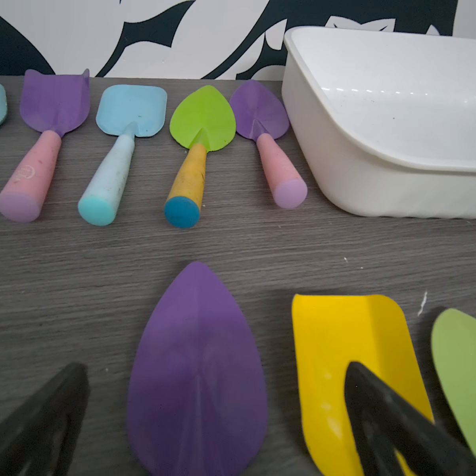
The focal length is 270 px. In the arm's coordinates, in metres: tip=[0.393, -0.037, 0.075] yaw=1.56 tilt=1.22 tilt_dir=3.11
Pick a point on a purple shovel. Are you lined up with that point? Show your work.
Purple shovel: pixel (198, 412)
Going straight down, the gripper lands at: (203, 411)
Offset right in the picture ≈ -0.002 m
Offset up in the picture ≈ 0.000 m
Picture right, in the arm's axes = (cos(yaw), sin(yaw)) = (cos(1.56), sin(1.56)) = (0.011, 1.000)
Picture up, in the arm's axes = (-sin(yaw), cos(yaw)) = (-1.000, 0.011)
Move = offset right × picture right + offset up × picture up = -0.002 × (0.011, 1.000) + 0.000 × (-1.000, 0.011) = (0.000, -0.002) m
Goal = tip + move = (0.393, -0.037) + (0.000, -0.002) = (0.393, -0.039) m
Distance to move = √(0.000² + (-0.002)²) = 0.002 m
Lined up (within 0.02 m)? 0.002 < 0.02, so yes
